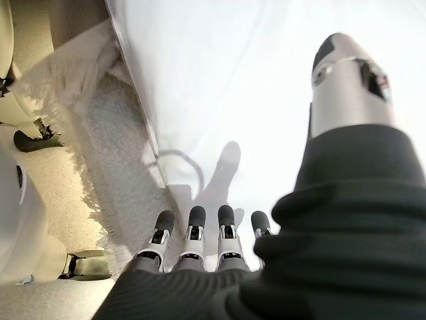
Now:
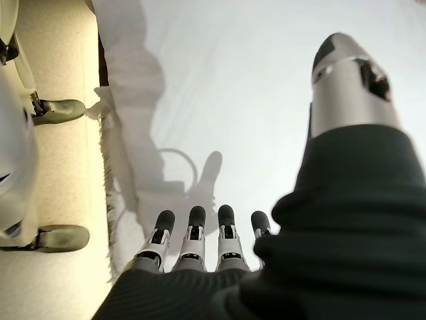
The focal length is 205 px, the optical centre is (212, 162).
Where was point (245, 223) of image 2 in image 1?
hidden
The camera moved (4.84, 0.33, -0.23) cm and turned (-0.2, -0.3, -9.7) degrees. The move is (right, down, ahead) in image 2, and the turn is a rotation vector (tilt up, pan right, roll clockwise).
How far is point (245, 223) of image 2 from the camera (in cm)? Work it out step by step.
In image 1: hidden, so can't triangulate
Depth ≈ 22.5 cm
